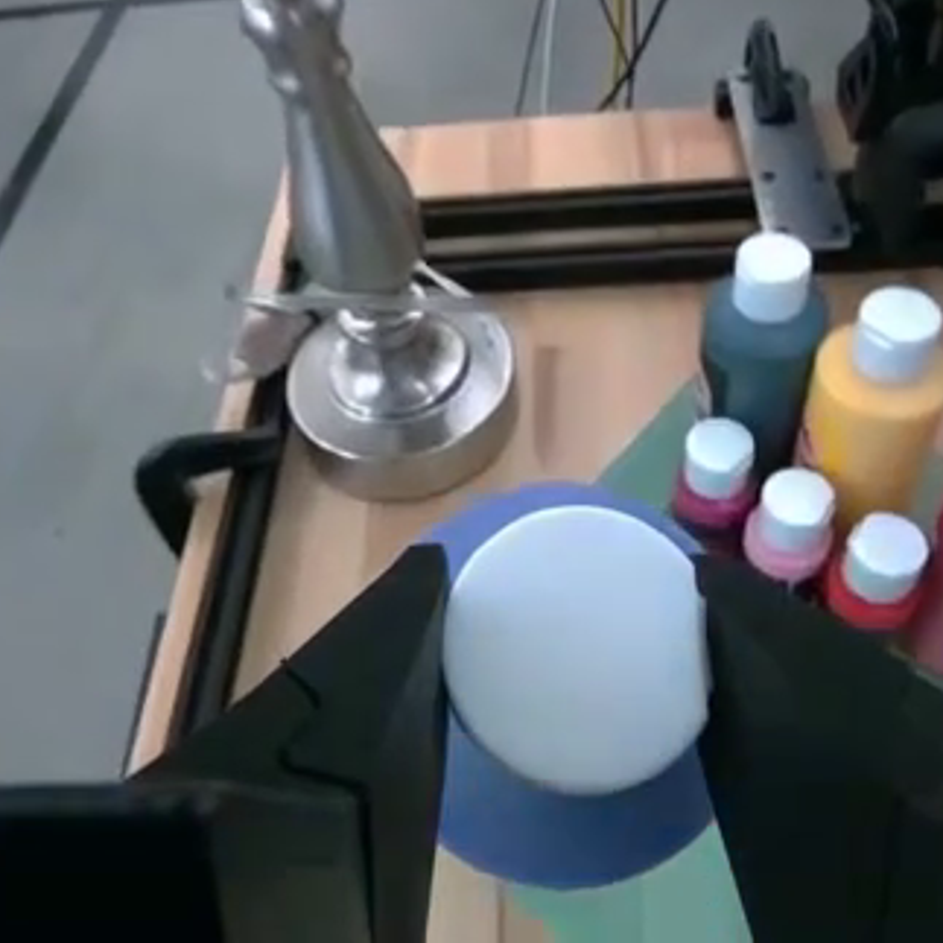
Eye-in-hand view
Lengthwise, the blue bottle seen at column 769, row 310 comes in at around 7 cm.
